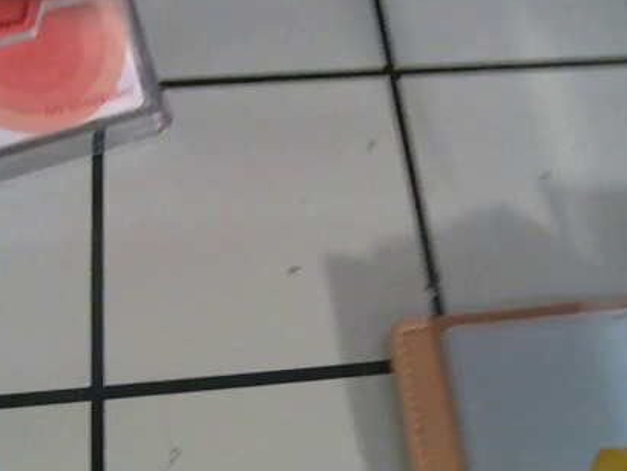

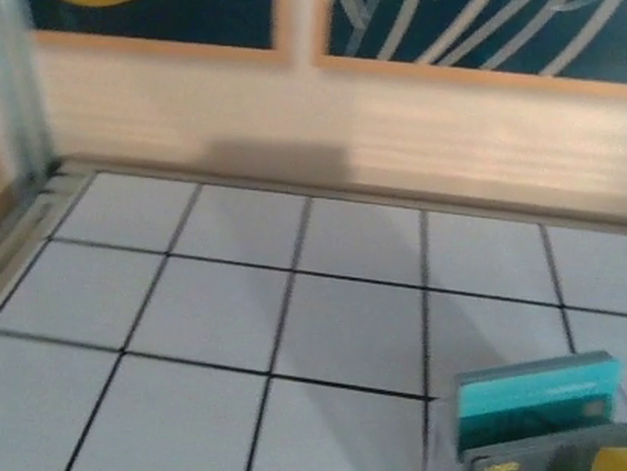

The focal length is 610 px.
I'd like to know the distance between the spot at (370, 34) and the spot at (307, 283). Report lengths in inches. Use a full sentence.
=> The estimated distance from the spot at (307, 283) to the spot at (370, 34) is 8 in.
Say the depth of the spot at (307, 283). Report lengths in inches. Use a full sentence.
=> The distance between the lens and the spot at (307, 283) is 18 in.
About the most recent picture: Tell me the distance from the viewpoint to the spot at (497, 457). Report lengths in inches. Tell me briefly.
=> The spot at (497, 457) is at a depth of 11 in.
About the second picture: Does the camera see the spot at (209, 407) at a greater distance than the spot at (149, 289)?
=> No
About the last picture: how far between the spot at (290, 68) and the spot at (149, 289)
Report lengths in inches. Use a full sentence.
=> Measured point to point, the spot at (290, 68) and the spot at (149, 289) are 9 in apart.
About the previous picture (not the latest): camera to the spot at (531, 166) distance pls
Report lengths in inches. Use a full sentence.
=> The estimated depth of the spot at (531, 166) from the camera is 8 in.
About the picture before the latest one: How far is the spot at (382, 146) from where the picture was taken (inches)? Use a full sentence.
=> Looking through the camera, the spot at (382, 146) is about 8 in away.
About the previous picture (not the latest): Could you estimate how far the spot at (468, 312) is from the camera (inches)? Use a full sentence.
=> The range from the camera to the spot at (468, 312) is 7 in.
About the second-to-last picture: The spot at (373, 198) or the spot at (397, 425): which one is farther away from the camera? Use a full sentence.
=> Between the spot at (373, 198) and the spot at (397, 425), the more distant from the lens is the spot at (373, 198).
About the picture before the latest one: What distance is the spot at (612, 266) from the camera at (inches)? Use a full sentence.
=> Seen from the camera, the spot at (612, 266) lies at a depth of 8 in.
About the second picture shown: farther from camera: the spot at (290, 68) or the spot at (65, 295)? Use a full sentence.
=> Given the spot at (290, 68) and the spot at (65, 295), the farther one from the lens is the spot at (290, 68).
